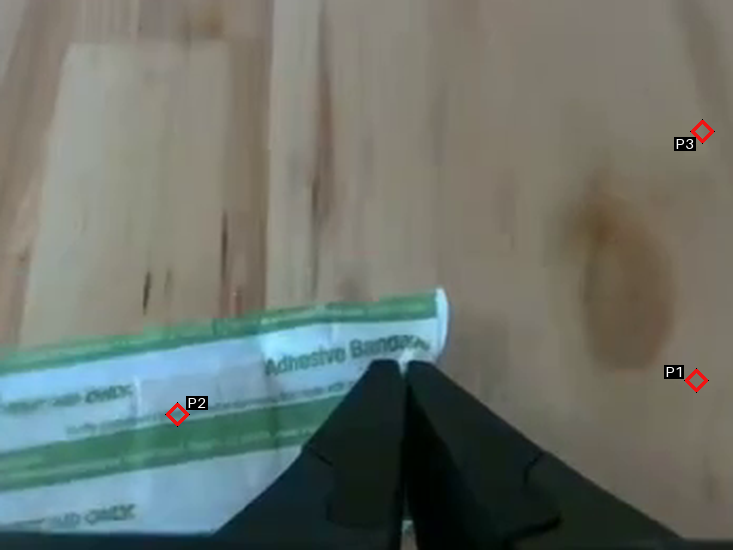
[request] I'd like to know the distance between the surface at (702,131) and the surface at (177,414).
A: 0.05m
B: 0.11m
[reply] B
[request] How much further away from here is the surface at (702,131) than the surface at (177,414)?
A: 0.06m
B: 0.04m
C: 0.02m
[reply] C
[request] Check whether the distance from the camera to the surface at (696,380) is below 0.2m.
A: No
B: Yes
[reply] B
